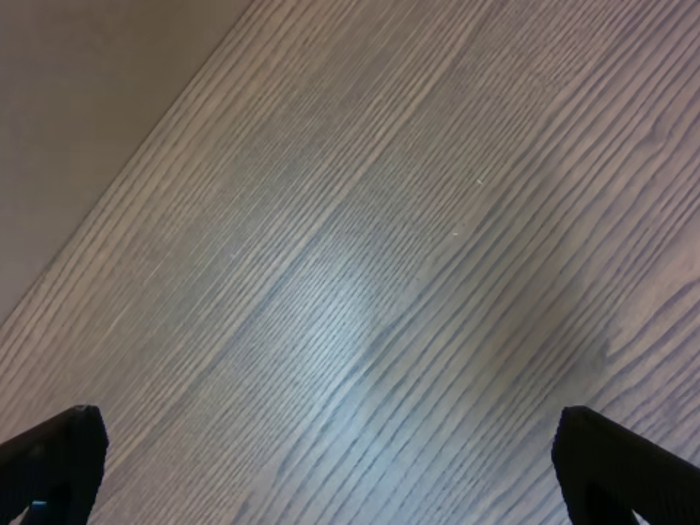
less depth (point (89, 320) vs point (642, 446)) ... point (642, 446)
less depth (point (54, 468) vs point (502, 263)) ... point (54, 468)
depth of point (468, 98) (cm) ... 35.3
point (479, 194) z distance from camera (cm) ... 34.4
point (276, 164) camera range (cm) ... 36.8
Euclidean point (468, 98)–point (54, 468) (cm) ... 34.6
